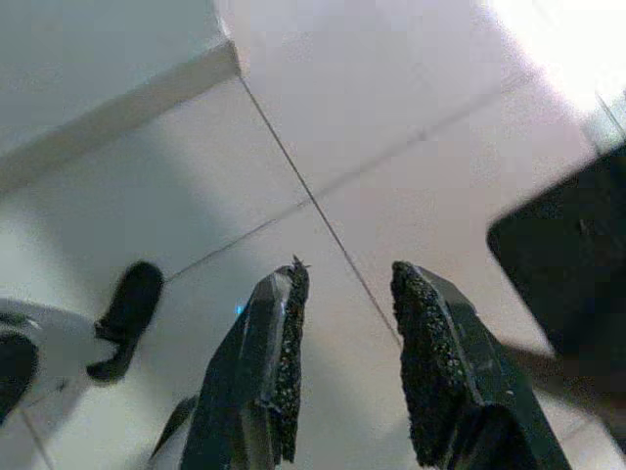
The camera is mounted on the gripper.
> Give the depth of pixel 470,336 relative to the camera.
3.0 inches
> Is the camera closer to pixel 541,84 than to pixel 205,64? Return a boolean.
False
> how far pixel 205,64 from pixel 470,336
27.5 inches
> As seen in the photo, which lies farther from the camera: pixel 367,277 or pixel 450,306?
Pixel 367,277
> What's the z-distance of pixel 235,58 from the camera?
27.4 inches
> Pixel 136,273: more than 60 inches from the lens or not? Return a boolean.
False
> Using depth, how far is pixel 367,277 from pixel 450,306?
23.7 inches
